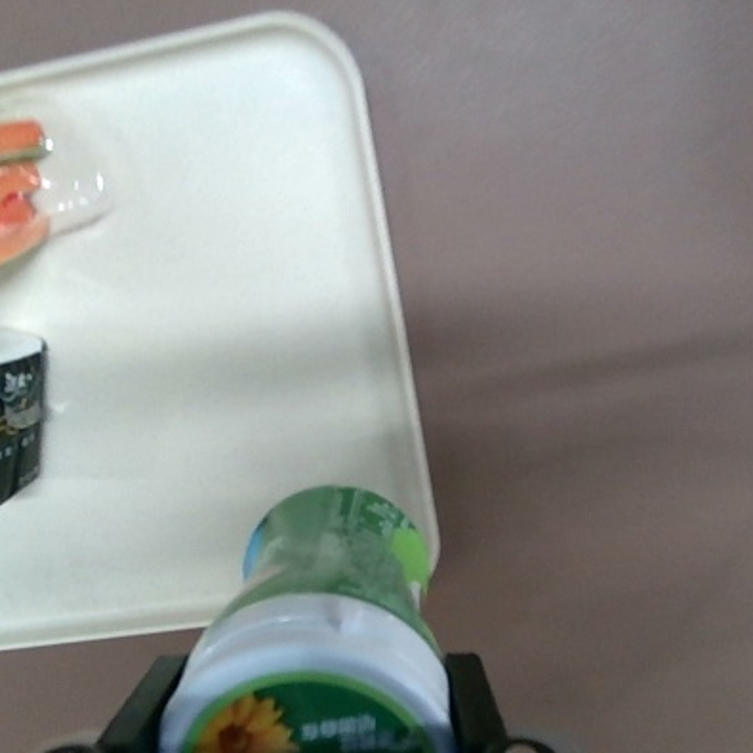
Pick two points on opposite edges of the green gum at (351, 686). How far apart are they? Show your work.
Real size: about 4.6 cm
Edge pixels: (178, 686), (447, 686)
Apparent size = 447 - 178 = 269 px
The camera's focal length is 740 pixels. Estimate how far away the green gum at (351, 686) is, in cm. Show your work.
Depth = focal length * real size / apparent size = 740 * 4.6 / 269 = 12.7 cm
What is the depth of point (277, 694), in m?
0.122
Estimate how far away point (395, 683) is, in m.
0.121
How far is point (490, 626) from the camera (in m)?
0.379
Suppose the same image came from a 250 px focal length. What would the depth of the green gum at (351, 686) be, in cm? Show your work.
Depth = focal length * real size / apparent size = 250 * 4.6 / 269 = 4.3 cm
